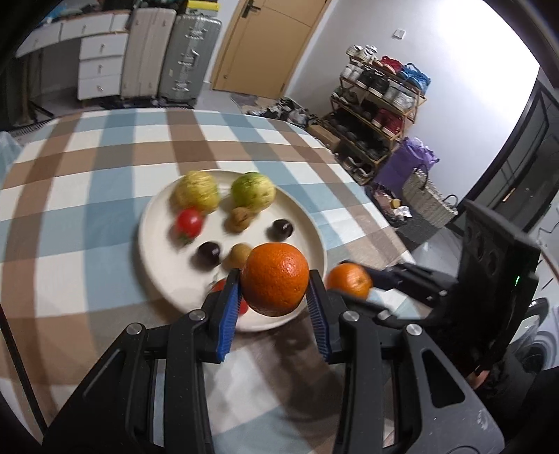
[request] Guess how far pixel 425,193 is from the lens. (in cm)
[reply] Approximately 88.2cm.
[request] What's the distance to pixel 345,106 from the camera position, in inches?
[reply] About 59.3in.
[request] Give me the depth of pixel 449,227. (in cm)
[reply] 183.6cm, roughly.
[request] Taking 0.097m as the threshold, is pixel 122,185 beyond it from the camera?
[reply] Yes.
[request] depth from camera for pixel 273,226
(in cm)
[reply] About 25.5cm from the camera.
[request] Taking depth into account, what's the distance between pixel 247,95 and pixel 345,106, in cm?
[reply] About 121.1cm apart.
